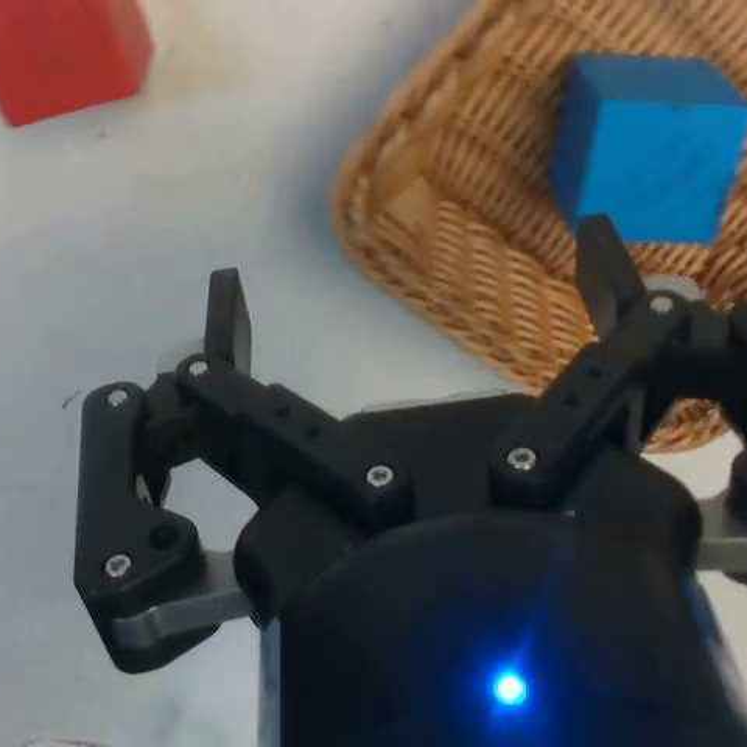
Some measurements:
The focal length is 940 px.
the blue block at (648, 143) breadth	0.067 m
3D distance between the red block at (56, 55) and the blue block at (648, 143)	0.194 m
